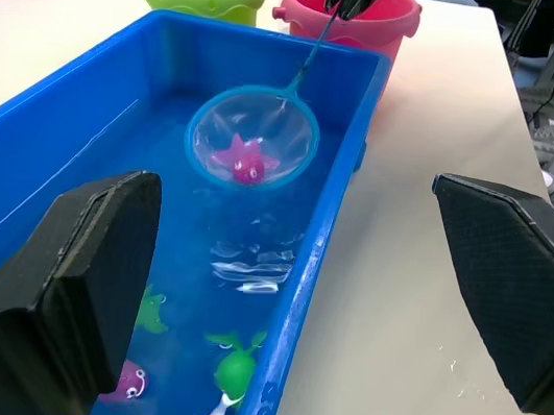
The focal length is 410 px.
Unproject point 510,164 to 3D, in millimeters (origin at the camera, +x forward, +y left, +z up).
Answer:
(355, -204, 38)

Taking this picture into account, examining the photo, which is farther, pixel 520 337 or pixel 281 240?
pixel 281 240

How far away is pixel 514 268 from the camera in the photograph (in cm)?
6.9

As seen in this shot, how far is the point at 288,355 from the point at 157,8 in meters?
0.312

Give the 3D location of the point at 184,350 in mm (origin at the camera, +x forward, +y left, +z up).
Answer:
(196, 45, -69)

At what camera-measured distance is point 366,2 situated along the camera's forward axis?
0.904 ft

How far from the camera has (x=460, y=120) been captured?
40.0cm

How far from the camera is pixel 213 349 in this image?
0.648 ft

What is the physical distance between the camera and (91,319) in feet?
0.199

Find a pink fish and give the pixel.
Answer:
(245,161)

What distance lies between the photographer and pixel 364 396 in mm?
197

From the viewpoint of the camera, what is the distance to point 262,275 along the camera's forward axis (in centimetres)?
23.0

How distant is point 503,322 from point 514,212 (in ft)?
0.066

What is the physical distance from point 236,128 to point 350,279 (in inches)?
4.49

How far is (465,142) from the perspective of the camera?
1.226 ft

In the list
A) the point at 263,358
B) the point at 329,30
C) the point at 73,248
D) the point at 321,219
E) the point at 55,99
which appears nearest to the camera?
the point at 73,248

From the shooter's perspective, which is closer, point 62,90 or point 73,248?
point 73,248

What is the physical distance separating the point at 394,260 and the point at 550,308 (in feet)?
0.675
